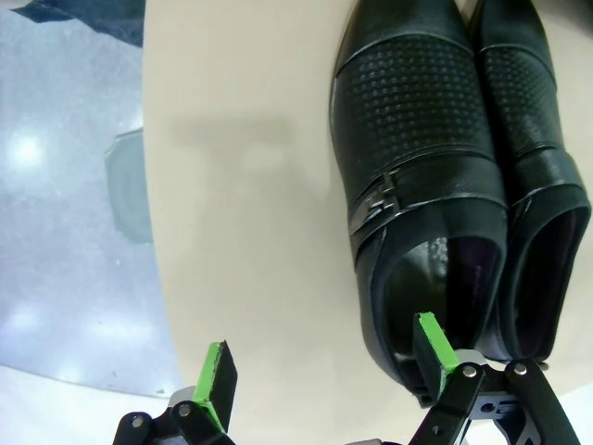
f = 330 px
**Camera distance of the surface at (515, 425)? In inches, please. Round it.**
approx. 3 in

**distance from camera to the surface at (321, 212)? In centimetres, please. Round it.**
approx. 23 cm

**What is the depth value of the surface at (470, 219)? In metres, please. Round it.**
approx. 0.13 m

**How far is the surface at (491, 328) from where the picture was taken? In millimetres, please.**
approx. 182 mm

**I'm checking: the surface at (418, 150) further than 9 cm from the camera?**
yes

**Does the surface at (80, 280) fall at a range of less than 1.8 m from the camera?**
yes

